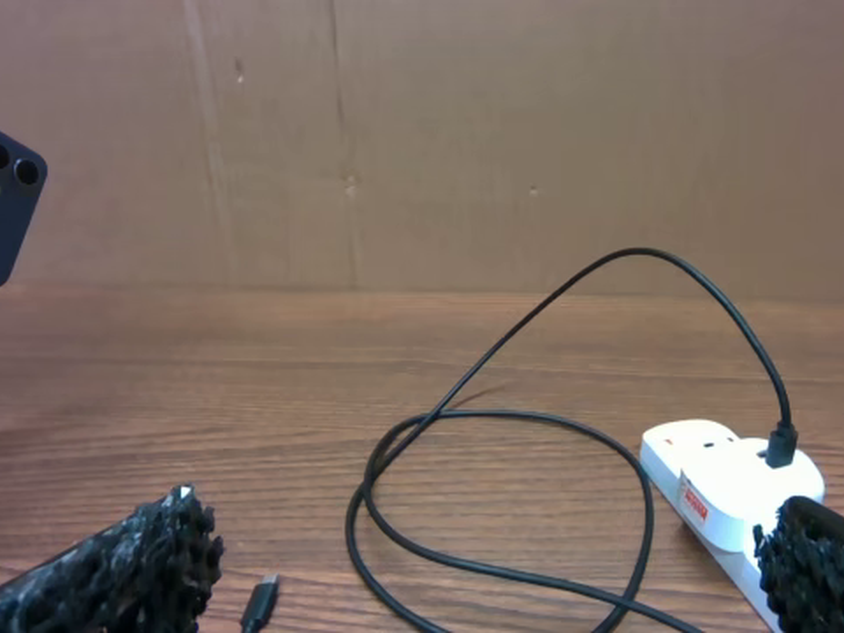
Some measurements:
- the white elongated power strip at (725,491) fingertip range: 22.7 cm
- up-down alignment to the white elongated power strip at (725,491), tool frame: down: 12.7 cm
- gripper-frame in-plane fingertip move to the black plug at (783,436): right: 14.2 cm, down: 10.4 cm
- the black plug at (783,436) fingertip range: 24.1 cm
